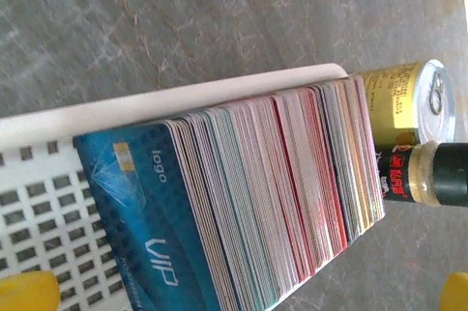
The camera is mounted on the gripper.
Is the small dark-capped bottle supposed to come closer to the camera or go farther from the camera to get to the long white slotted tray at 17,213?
closer
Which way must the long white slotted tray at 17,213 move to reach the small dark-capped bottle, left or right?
right
